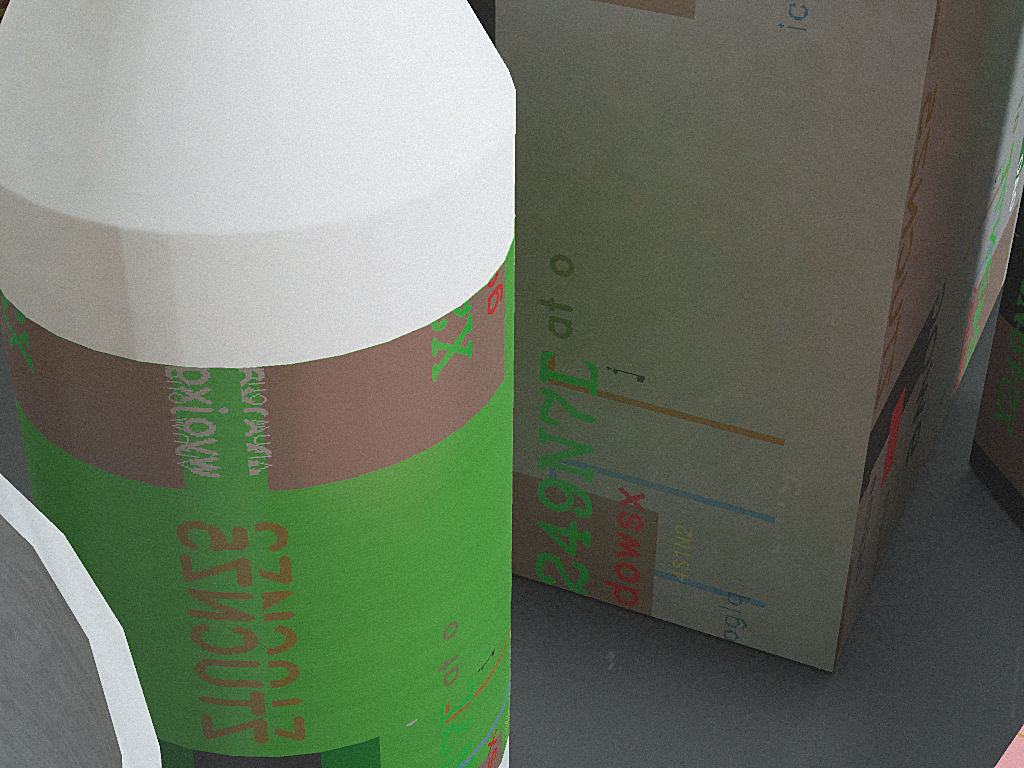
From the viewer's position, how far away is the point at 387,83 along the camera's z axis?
176 mm

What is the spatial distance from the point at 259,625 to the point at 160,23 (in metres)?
0.070

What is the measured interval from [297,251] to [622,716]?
0.410ft

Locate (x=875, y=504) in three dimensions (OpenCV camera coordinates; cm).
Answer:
(5.8, 1.9, 27.9)

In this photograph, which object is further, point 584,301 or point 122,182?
point 584,301

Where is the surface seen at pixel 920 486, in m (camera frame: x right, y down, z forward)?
(0.075, 0.019, 0.322)

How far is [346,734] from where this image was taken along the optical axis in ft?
0.704

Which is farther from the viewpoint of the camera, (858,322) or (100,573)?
(858,322)

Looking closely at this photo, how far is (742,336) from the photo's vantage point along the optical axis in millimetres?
254

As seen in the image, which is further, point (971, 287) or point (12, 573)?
point (971, 287)

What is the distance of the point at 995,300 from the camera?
0.373m

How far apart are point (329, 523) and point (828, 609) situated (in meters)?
0.108

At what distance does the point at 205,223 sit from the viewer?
172 millimetres

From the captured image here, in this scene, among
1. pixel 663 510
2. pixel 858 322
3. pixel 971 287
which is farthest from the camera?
pixel 971 287

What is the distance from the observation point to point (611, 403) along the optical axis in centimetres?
27.1

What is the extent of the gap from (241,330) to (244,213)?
1.3 centimetres

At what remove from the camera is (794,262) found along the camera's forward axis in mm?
244

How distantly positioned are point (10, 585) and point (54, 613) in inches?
0.45

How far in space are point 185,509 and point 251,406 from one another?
17 millimetres

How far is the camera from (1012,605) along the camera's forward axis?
296 millimetres

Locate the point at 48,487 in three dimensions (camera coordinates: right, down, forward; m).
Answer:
(-0.054, 0.012, 0.204)

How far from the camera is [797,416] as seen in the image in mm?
258

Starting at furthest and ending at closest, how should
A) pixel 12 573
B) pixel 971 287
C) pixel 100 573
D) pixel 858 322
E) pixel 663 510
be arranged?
1. pixel 971 287
2. pixel 663 510
3. pixel 858 322
4. pixel 100 573
5. pixel 12 573
